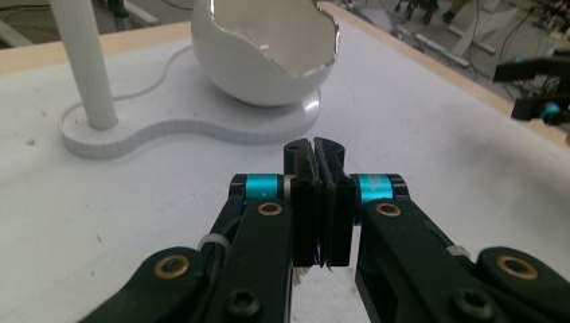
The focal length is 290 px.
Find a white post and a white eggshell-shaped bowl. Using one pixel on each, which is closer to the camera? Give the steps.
White post: pixel (97, 88), depth ~ 20.3 cm
White eggshell-shaped bowl: pixel (266, 41), depth ~ 32.1 cm
Comparison: 20.3 < 32.1
Closer: white post
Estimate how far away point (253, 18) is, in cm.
30.4
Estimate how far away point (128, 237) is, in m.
0.19
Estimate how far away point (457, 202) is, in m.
0.29
